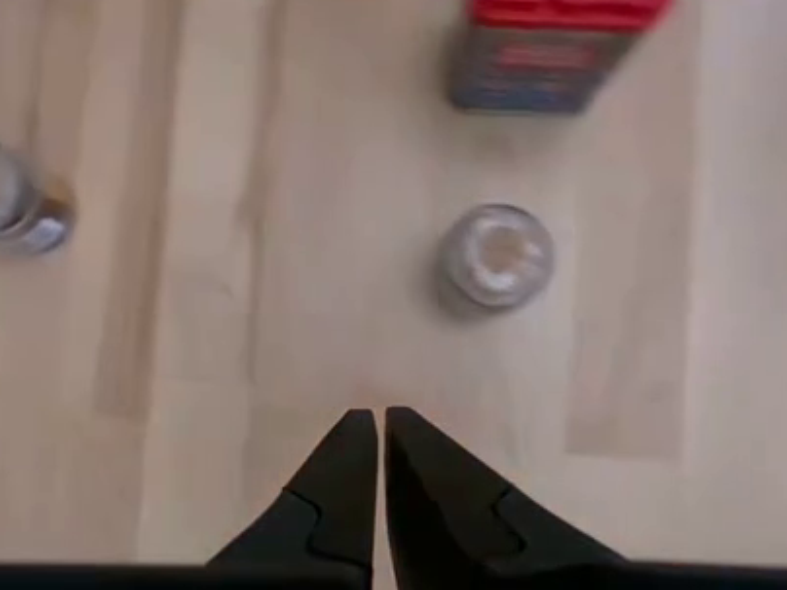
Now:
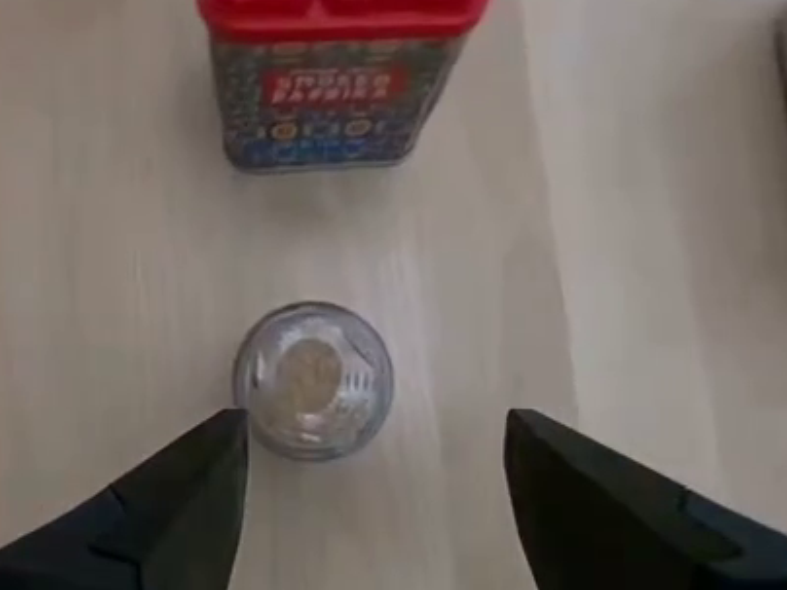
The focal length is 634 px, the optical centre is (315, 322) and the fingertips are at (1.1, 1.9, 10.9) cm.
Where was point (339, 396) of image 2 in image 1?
[519, 268]
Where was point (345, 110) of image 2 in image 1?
[546, 74]
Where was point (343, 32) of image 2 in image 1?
[561, 24]
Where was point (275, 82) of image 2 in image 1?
[501, 51]
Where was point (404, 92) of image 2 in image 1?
[592, 66]
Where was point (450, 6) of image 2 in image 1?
[641, 13]
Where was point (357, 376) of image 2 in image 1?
[533, 257]
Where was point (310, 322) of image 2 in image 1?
[506, 217]
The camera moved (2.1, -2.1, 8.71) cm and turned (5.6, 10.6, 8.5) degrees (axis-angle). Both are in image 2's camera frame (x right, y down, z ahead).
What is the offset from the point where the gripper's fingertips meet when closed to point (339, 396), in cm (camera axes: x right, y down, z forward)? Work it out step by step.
In image 1: (519, 268)
Lens distortion: small
Without the rotation = (519, 268) rotated by (-5.6, -10.6, -8.5) degrees = (390, 311)
Disparity in y = 311 - 396 = -85 px
Pixels from centre = 311 - 322 = -11 px
Depth = (focal length * move down - pixels from centre * move ahead) / disparity = (634 * (-2.1) - (-11) * 8.71) / (-85) = (-1331.4 - (-95.81)) / (-85) = -1235.59 / (-85) = 14.5 cm
Right of the camera = (x - centre x) * depth / focal length = (339 - 315) * 14.5 / 634 = 0.5 cm
Down from the camera = (y - centre y) * depth / focal length = (396 - 322) * 14.5 / 634 = 1.7 cm
From the fingertips = (right, down, depth) - fingertips = (0.5, 1.7, 14.5) - (1.1, 1.9, 10.9) = (-0.6, -0.2, 3.6) cm
If I closed now, would that point be between the fingertips? no
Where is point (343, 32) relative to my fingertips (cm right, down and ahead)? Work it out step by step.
In image 1: (561, 24)
Lens distortion: small
Without the rotation = (561, 24) rotated by (-5.6, -10.6, -8.5) degrees = (389, 86)
Disparity in y = 86 - 32 = 54 px
Pixels from centre = 86 - 322 = -236 px
Depth = (focal length * move down - pixels from centre * move ahead) / disparity = (634 * (-2.1) - (-236) * 8.71) / 54 = (-1331.4 - (-2055.56)) / 54 = 724.16 / 54 = 13.4 cm
Right of the camera = (x - centre x) * depth / focal length = (343 - 315) * 13.4 / 634 = 0.6 cm
Down from the camera = (y - centre y) * depth / focal length = (32 - 322) * 13.4 / 634 = -6.1 cm
From the fingertips = (right, down, depth) - fingertips = (0.6, -6.1, 13.4) - (1.1, 1.9, 10.9) = (-0.5, -8.0, 2.5) cm
If I closed now, would that point be between the fingertips? no
